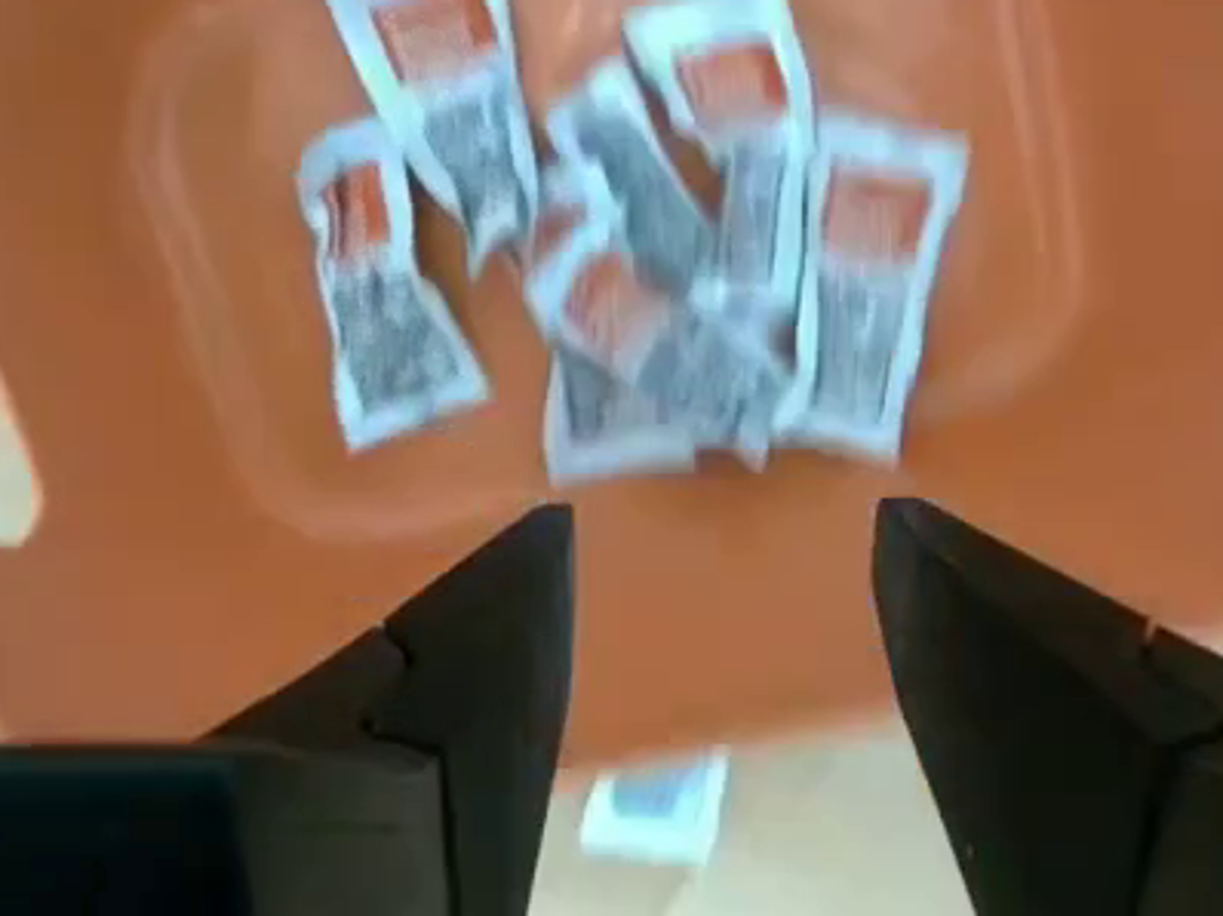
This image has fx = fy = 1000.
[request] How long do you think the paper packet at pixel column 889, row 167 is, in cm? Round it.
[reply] 6
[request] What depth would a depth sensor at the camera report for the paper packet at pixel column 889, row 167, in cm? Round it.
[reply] 19
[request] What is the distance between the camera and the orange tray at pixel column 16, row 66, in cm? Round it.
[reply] 17
